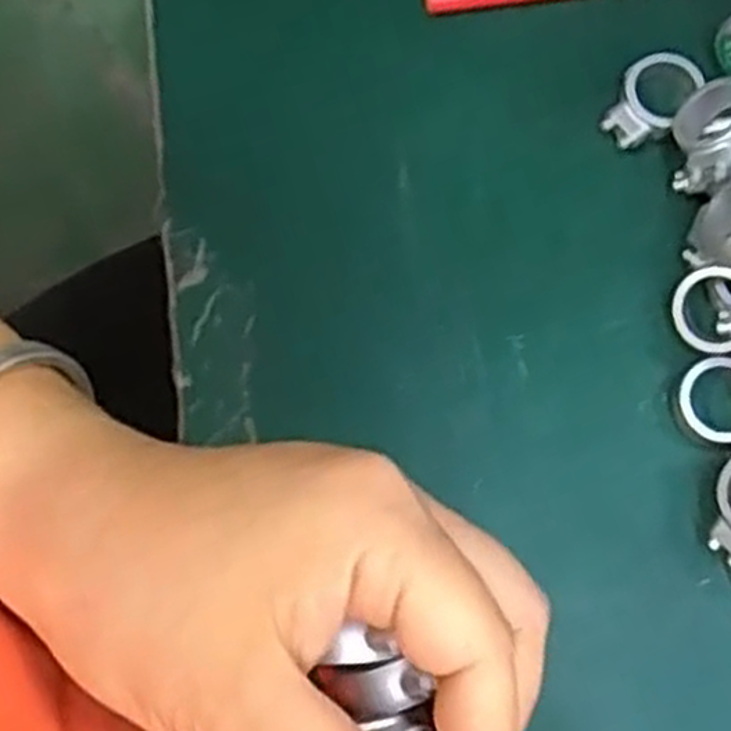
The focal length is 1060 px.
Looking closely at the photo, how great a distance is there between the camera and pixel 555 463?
0.30 meters

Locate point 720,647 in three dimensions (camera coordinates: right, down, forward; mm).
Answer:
(99, 78, 287)

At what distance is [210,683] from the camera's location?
0.20 m

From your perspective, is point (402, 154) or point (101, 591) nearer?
point (101, 591)

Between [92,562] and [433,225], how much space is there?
0.542 ft

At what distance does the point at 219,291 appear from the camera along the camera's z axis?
12.76 inches

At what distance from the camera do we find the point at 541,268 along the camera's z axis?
323 millimetres

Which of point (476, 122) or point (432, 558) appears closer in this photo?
point (432, 558)

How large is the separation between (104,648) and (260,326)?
134 millimetres

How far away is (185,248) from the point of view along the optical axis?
1.075 ft

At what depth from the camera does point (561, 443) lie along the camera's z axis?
11.98 inches

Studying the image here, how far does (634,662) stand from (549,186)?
145 mm

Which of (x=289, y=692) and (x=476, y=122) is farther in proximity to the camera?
(x=476, y=122)

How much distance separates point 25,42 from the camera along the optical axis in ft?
4.00

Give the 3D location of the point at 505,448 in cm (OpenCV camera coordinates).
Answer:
(4.1, 2.4, 30.5)

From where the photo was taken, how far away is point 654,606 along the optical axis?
0.953 ft

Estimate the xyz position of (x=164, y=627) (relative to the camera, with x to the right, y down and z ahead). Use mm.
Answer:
(-37, 49, 202)

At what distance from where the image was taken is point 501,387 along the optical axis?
0.31 metres

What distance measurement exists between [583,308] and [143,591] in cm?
16.9

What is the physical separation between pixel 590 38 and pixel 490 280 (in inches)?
3.41

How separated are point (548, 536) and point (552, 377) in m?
0.05
